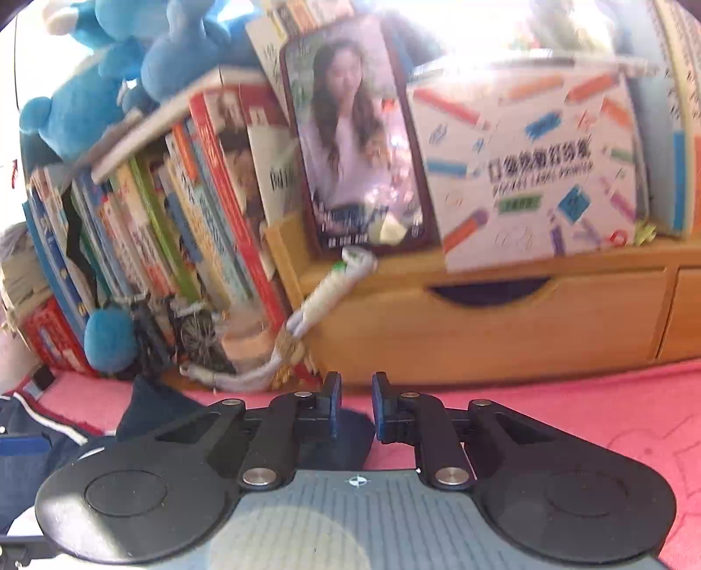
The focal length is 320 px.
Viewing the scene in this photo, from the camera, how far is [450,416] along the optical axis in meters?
0.09

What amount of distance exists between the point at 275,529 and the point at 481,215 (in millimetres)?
151

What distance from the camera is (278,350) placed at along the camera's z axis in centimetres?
20.7

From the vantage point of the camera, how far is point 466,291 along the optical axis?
177mm

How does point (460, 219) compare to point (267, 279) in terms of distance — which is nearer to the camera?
point (460, 219)

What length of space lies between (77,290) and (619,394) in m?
0.54

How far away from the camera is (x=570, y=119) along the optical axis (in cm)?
11.5

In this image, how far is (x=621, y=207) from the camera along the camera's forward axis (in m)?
0.13

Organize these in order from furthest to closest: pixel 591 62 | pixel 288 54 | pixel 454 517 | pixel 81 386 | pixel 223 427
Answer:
pixel 81 386 > pixel 288 54 > pixel 591 62 > pixel 223 427 > pixel 454 517

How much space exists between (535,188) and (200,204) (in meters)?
0.24

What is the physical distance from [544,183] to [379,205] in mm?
100

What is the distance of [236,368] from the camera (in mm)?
262

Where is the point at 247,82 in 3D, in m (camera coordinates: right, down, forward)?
(-0.079, -0.157, 0.190)

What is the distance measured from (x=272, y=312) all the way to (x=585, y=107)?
0.23 meters

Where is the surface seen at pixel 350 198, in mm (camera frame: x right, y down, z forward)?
(-5, -66, 203)

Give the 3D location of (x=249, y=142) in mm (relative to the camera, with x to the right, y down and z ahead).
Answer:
(-72, -106, 193)

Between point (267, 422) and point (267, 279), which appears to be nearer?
point (267, 422)

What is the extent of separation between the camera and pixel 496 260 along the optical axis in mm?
159

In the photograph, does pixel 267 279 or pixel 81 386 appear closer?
pixel 267 279

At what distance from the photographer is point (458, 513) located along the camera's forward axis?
50 millimetres

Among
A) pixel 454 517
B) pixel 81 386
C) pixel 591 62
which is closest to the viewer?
pixel 454 517

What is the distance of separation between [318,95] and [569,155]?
0.15 metres

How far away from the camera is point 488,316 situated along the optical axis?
178 mm
